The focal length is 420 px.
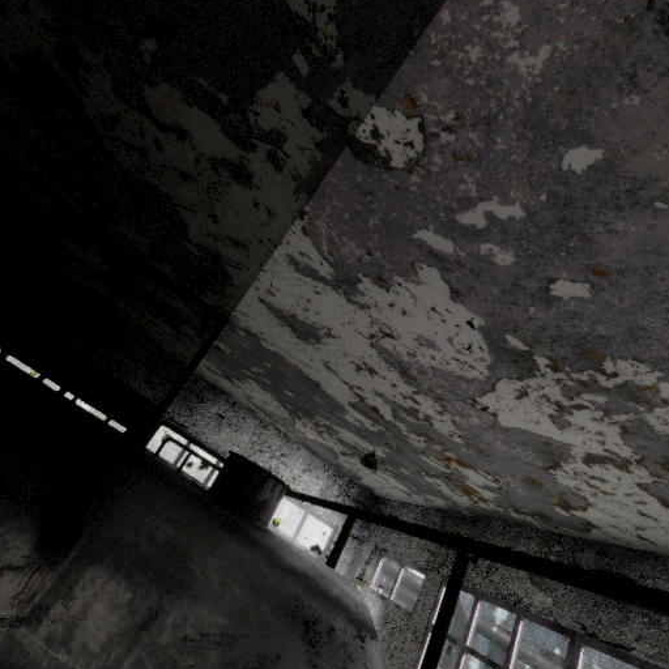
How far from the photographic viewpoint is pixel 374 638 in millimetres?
3636

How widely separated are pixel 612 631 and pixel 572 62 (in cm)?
980

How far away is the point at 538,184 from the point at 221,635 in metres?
4.02

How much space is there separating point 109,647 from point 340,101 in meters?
4.22

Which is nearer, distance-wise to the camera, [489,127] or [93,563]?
[93,563]

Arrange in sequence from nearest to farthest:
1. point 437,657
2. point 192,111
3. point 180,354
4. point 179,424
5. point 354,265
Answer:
point 437,657 → point 192,111 → point 354,265 → point 180,354 → point 179,424

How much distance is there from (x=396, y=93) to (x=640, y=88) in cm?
158

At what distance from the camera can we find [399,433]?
993cm

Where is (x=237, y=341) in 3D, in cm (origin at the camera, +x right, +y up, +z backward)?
(-241, -15, -1010)

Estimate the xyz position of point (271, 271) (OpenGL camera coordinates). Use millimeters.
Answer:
(-1021, 1021, -6534)

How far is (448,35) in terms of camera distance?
112 inches

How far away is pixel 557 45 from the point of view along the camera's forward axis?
2.64m

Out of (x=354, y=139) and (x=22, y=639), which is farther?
(x=354, y=139)

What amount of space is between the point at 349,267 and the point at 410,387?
119 inches

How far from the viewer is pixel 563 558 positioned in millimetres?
9886

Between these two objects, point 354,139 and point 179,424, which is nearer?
point 354,139

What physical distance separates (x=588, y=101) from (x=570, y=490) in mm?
7271

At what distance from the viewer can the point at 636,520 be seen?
25.6 feet

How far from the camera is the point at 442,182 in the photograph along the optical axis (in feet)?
12.5

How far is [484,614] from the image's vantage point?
3876 cm

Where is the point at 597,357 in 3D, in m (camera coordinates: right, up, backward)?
(2.85, -0.23, -4.82)

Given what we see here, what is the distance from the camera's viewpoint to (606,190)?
326 cm

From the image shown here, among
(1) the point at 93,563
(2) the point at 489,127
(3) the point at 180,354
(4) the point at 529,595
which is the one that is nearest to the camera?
(1) the point at 93,563
